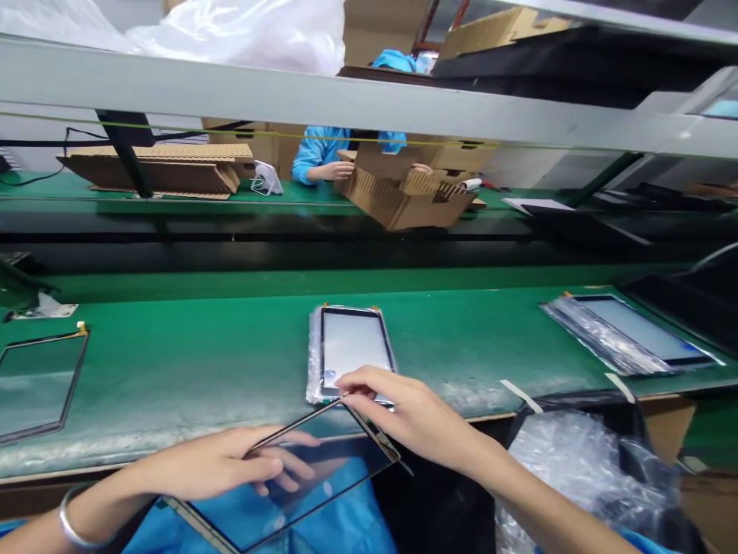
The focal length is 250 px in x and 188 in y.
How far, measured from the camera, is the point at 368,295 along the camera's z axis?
620 mm

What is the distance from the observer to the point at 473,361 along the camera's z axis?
22.15 inches

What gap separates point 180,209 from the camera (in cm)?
82.1

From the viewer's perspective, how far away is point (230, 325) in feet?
1.418

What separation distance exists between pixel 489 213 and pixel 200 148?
4.461ft

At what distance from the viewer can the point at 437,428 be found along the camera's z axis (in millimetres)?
216

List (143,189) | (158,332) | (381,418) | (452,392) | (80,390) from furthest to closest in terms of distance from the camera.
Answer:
1. (143,189)
2. (452,392)
3. (158,332)
4. (80,390)
5. (381,418)

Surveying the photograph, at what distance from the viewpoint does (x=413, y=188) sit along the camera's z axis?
1.138m

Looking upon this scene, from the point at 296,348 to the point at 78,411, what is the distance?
13.46 inches

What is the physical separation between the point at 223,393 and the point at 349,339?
23.6cm

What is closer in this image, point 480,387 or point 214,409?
point 214,409

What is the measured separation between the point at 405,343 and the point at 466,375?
0.392 ft

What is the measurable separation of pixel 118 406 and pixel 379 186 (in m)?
1.041

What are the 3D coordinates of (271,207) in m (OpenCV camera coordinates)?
(-0.441, -0.426, 1.054)

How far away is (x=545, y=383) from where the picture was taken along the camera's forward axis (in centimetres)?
57.5

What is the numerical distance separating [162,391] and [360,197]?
3.451 ft

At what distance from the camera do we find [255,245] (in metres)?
1.235

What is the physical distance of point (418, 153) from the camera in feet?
4.482

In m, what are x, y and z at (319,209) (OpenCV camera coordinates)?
(-0.232, -0.415, 1.132)

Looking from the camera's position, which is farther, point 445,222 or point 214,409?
point 445,222

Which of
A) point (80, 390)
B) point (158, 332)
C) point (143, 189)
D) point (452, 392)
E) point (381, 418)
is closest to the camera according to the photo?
point (381, 418)

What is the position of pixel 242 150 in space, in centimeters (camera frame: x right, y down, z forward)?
(-49.8, -67.4, 88.5)
